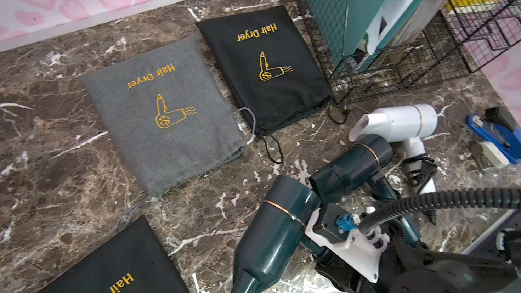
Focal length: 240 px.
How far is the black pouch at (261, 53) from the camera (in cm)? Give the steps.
Real size ~ 23.3 cm
Edge pixels: (241, 13), (296, 121)
Apparent size = sqrt((296 - 241)**2 + (121 - 13)**2) = 121 px
Distance from the camera = focal length * real size / apparent size = 240 * 23.3 / 121 = 46.2 cm
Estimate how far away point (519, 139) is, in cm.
52.6
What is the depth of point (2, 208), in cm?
35.3
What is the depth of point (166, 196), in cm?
40.2
